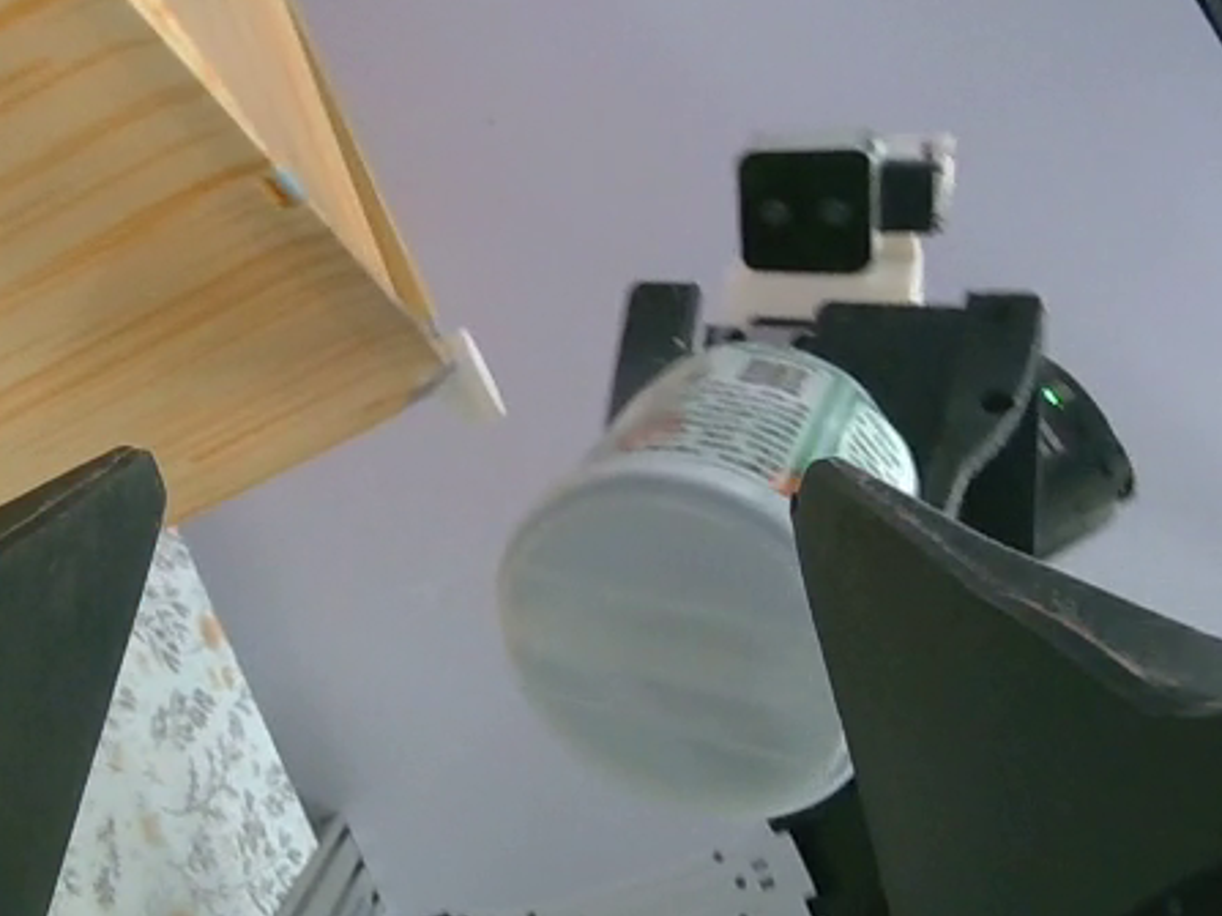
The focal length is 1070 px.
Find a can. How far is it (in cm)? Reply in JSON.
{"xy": [652, 591], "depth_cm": 17.1}
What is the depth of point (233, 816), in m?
0.73
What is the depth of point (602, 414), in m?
0.91
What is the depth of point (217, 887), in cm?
66.8
